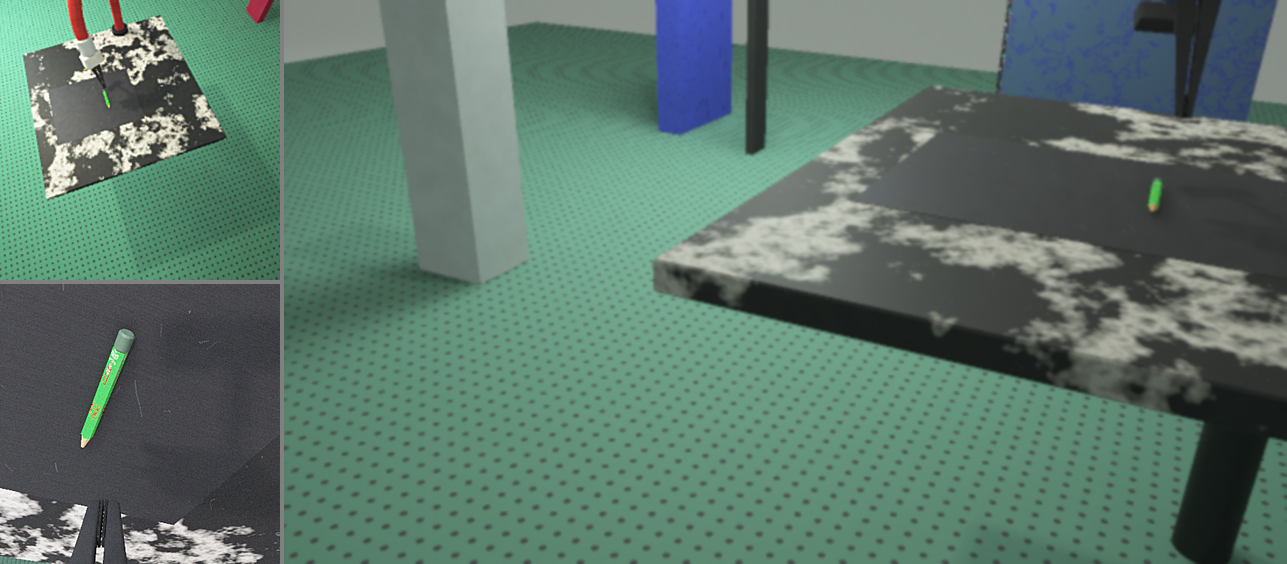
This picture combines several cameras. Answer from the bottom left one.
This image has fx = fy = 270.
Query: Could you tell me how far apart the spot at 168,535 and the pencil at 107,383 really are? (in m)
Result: 0.252 metres.
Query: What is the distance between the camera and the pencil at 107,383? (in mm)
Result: 169 millimetres.
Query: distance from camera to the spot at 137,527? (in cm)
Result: 33.2 centimetres.
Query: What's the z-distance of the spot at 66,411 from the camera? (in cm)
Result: 19.7 centimetres.
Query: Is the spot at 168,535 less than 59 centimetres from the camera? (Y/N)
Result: Y.
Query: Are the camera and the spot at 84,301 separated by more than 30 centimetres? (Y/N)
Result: N.
